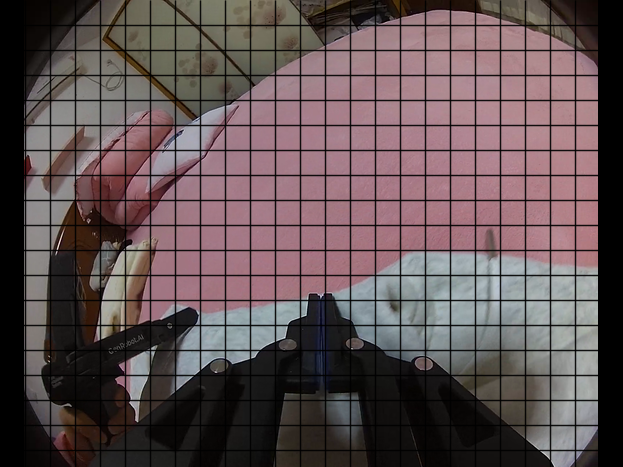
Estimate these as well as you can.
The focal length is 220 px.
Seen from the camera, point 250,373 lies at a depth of 0.064 m.
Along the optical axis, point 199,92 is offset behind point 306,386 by 1.744 m.
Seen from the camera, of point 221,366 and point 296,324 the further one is point 296,324.
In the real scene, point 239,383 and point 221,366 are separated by 0.009 m, point to point.
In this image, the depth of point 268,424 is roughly 0.044 m.
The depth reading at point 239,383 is 0.064 m.
